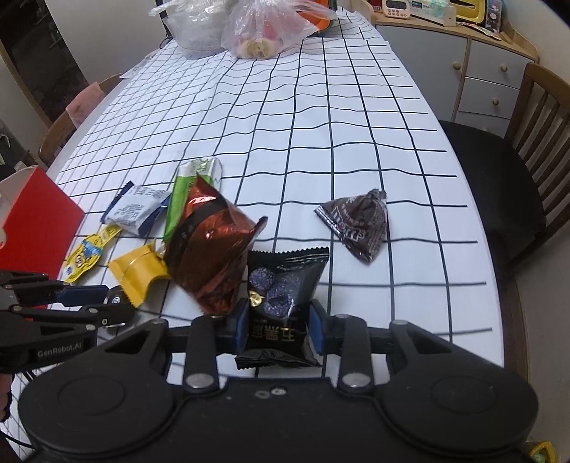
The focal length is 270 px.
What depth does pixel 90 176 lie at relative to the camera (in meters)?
0.36

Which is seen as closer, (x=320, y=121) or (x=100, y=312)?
(x=100, y=312)

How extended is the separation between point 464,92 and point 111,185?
37.22 inches

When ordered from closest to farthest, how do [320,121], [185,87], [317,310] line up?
[317,310] < [320,121] < [185,87]

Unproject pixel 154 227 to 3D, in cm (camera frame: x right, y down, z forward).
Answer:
(-13.4, -1.6, 26.1)

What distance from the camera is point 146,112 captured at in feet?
1.40

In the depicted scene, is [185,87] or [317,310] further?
[185,87]

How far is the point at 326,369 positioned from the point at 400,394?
0.11 meters

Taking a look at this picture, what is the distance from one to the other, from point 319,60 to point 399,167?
308 mm

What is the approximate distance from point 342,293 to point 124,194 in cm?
25.9

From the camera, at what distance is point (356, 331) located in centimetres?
8.5

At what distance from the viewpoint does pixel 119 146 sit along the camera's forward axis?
37.9cm

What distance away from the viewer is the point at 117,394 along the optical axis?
4.4 centimetres

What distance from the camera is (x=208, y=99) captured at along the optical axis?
1.266 feet

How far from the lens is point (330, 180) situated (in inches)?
9.69

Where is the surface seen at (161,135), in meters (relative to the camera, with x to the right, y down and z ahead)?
(-0.185, -0.167, 0.360)

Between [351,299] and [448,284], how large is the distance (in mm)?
80

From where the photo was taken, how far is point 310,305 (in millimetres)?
128

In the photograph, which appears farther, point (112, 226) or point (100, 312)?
point (112, 226)

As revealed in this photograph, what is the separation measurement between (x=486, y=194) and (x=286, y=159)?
60.2 cm

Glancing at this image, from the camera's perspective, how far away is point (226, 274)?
16.5cm

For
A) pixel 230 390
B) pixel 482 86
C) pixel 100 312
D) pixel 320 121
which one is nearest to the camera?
pixel 230 390

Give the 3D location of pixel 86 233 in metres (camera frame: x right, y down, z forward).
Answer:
(-0.258, -0.012, 0.286)
